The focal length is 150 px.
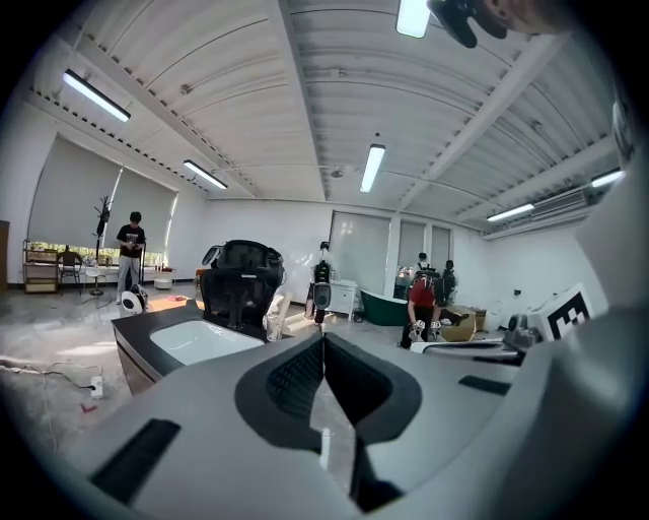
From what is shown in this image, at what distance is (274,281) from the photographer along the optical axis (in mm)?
1016

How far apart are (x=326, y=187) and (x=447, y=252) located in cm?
366.1

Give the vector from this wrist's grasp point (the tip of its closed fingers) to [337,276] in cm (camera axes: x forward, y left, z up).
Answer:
(362.0, -30.7, -37.9)

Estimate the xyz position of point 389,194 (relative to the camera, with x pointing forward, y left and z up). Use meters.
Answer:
(3.123, -1.466, 1.449)

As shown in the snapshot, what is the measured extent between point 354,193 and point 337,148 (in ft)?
4.763

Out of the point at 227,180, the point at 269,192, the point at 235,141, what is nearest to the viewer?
the point at 235,141

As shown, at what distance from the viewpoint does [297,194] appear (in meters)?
3.703

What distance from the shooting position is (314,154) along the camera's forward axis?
1.993m

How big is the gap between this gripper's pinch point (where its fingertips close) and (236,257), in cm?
89.5

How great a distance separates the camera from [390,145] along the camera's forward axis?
1.764 metres

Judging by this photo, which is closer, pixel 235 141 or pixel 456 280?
pixel 235 141

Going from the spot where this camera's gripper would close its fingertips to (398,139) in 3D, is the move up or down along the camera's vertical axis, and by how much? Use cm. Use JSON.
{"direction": "up", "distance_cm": 165.2}

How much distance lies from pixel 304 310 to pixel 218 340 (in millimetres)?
3028

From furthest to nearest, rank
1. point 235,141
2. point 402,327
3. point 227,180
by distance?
1. point 227,180
2. point 402,327
3. point 235,141

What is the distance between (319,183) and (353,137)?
1182 millimetres

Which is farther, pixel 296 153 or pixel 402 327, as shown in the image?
pixel 402 327

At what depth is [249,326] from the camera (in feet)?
2.206

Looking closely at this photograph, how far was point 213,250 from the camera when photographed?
2517 mm

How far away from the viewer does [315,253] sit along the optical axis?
376.8 centimetres

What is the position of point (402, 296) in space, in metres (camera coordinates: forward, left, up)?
(3.605, -1.983, -0.942)

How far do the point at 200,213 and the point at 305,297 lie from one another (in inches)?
159.08

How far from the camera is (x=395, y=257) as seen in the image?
3.620 meters

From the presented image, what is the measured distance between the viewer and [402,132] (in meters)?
1.487

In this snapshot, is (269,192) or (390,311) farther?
(269,192)

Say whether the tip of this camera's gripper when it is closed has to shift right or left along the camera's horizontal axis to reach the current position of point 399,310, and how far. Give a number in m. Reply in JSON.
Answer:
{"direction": "right", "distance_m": 1.514}

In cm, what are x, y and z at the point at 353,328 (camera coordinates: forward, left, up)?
(268.1, -54.1, -129.4)

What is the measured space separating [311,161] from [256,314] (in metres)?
2.573
